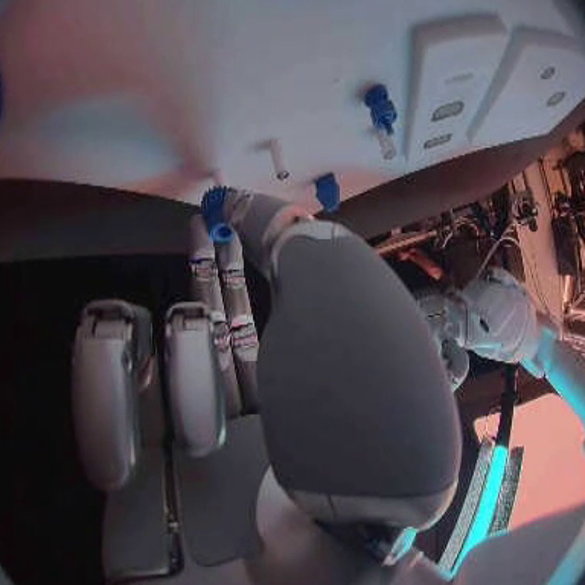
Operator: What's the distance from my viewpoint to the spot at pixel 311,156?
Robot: 14 centimeters
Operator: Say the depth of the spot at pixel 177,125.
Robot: 7 centimeters
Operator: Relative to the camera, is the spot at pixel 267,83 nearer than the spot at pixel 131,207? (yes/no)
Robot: Yes
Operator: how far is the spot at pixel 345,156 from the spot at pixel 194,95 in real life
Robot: 12 centimeters
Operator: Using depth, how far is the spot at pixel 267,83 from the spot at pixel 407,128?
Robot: 11 centimeters
